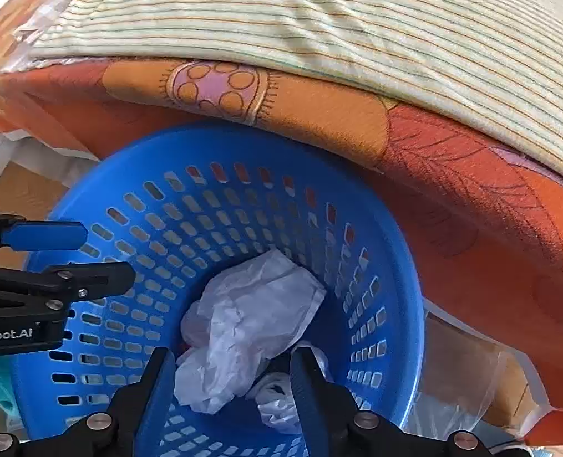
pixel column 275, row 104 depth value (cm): 13.7
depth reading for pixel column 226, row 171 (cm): 23.6
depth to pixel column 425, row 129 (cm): 12.2
